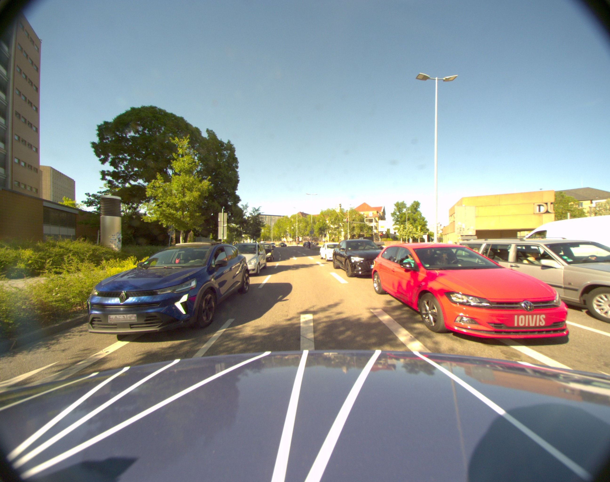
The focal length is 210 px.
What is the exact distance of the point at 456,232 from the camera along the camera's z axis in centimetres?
1163

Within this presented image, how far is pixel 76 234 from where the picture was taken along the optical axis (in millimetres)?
22886

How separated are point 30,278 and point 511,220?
1697 inches

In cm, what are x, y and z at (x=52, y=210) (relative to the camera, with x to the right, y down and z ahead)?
(-2259, -290, 1906)

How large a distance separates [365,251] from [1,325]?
10.2m

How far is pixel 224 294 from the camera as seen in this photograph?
4933mm

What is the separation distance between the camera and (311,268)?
13088 mm

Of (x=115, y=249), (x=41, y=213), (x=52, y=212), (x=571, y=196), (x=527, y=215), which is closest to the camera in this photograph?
(x=115, y=249)

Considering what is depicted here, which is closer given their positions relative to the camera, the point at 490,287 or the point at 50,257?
the point at 490,287

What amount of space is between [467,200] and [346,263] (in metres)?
30.2

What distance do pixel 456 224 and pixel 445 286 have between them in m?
10.3

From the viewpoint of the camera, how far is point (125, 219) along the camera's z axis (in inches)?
663

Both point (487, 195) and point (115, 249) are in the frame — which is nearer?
point (115, 249)

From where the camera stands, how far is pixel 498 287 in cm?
328

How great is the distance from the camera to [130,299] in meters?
3.18

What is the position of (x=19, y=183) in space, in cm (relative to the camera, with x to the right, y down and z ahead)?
(-4556, -945, 3401)

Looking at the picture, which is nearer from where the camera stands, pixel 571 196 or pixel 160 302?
pixel 160 302

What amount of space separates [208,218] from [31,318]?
24.1m

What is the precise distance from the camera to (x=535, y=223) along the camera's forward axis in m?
27.0

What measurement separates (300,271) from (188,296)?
9051 millimetres

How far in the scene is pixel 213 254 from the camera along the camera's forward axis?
5.00m

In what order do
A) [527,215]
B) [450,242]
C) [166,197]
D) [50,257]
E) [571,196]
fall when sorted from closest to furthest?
[166,197] < [50,257] < [527,215] < [450,242] < [571,196]

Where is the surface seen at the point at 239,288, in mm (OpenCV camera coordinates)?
(-1867, 1255, 5976)
